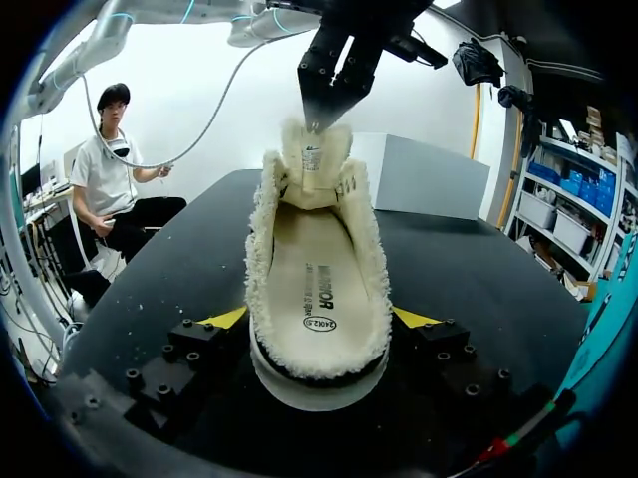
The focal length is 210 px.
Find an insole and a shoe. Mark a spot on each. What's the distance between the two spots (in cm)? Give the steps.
Insole: at (317, 298), depth ≈ 12.1 cm
Shoe: at (297, 324), depth ≈ 10.3 cm
Offset across the image ≈ 1.4 cm
Depth offset = 12.1 - 10.3 = 1.8 cm
Distance = √(offset across the image² + depth offset²) = √(1.4² + 1.8²) = 2.3 cm
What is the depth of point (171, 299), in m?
0.135
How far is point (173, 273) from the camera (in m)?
0.164
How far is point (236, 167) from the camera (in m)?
1.370
